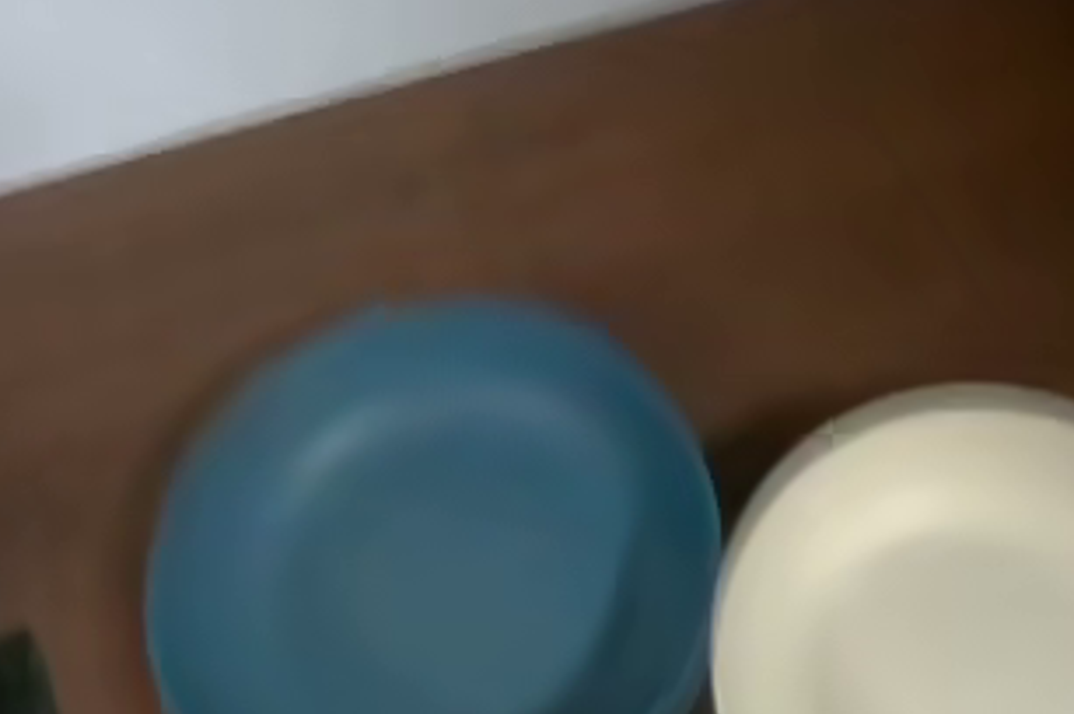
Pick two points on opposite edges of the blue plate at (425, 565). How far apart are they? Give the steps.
Actual size ≈ 20.1 cm
Edges: (153, 668), (710, 479)
Size in the image = √((710 - 153)² + (668 - 479)²) = 588 px
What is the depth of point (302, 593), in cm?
44.0
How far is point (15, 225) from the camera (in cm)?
54.9
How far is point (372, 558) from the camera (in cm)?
44.8
